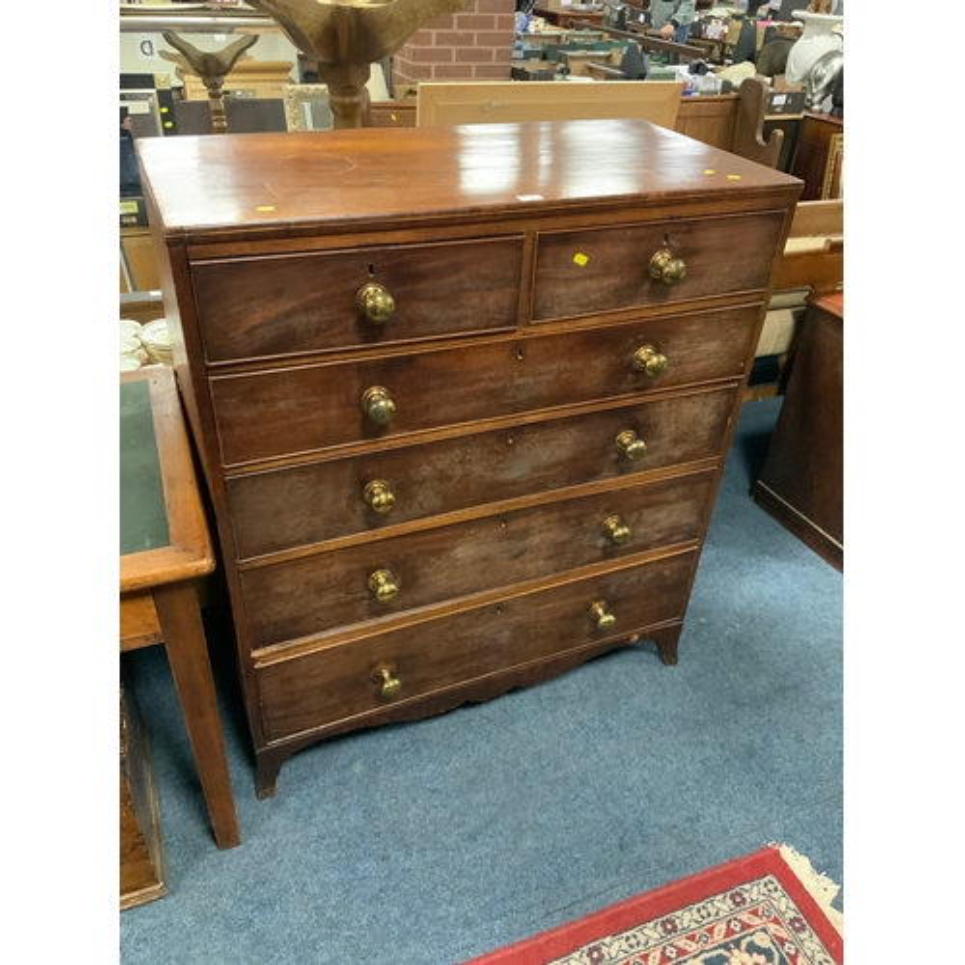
How far from the antique mahogany chest of drawers seen at (458,394) is the long drawer seen at (477,383)? (Unit: centimeters) Roughly is fine. Number only. 4
How far from the spot at pixel (137,246) is the spot at pixel (433,329)? (Unit: centimeters) Roughly is fine. Number only. 147
How far from the wooden table seen at (170,568) is the spot at pixel (533,386)? (Unit: centimeters) Roughly is fine. Number only. 72
Checking: how far is the wooden table seen at (170,568) from my camera right now? (Unit: centimeters) Roughly is fine. Number only. 194
What's the camera depth reading for the long drawer seen at (477,383)? (Unit: centimeters) Roughly is fine. Number only. 212
Does the antique mahogany chest of drawers seen at (458,394) fall at a range of less than 110 centimetres from the camera? no
Depth to the spot at pixel (137,246), please. (Unit: centimeters) Roughly is fine. Number only. 316
Checking: how far is the spot at pixel (157,589) from my camera right now? (Unit: centimeters) Roughly is fine. Number only. 199
